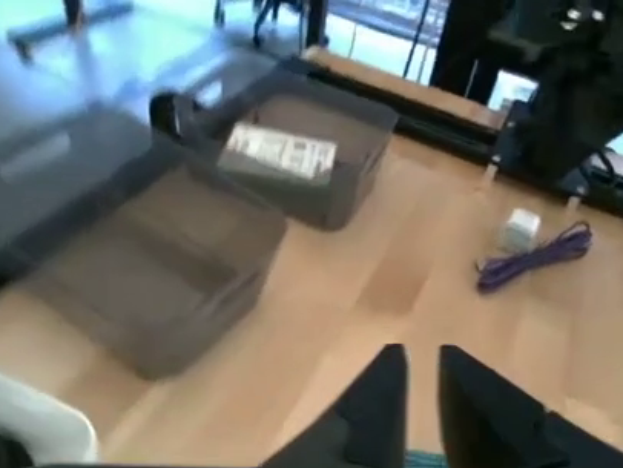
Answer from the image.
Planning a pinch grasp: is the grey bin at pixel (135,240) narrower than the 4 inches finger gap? no
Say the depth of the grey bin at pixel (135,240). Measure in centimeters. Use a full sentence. The grey bin at pixel (135,240) is at a depth of 42.5 centimeters.
